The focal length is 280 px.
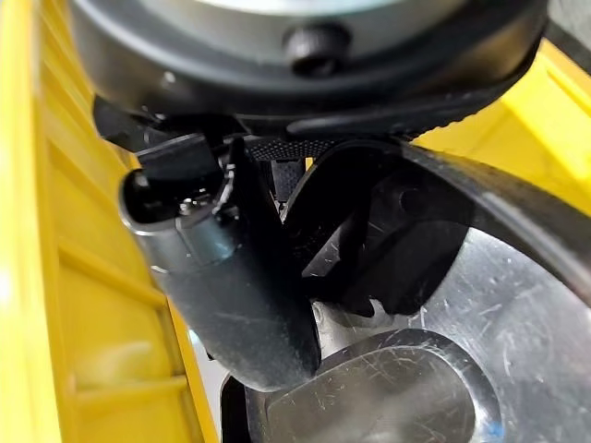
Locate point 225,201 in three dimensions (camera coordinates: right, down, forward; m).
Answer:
(-0.014, -0.006, 0.058)

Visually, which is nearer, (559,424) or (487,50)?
(487,50)

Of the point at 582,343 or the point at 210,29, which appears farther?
the point at 582,343

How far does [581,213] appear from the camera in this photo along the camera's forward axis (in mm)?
60

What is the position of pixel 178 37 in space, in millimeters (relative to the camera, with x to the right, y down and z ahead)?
(-17, -28, 41)

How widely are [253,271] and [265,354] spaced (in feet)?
0.09

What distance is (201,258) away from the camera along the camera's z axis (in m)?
0.06

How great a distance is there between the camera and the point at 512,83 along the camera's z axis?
0.177ft

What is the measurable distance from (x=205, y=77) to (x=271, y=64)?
0.036 ft

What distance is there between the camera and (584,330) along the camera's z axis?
6.7 centimetres

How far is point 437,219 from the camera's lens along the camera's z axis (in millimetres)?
87

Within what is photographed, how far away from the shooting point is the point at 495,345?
0.09 meters

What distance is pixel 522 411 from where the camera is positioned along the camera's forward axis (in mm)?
81

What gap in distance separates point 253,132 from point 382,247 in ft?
0.20

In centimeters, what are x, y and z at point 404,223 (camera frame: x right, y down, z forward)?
(3.6, -0.2, 9.2)

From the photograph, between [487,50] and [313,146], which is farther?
[313,146]

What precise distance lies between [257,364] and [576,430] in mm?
87

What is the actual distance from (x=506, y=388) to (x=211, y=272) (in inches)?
3.69

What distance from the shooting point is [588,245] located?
1.90 inches

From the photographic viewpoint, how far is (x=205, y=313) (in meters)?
0.07
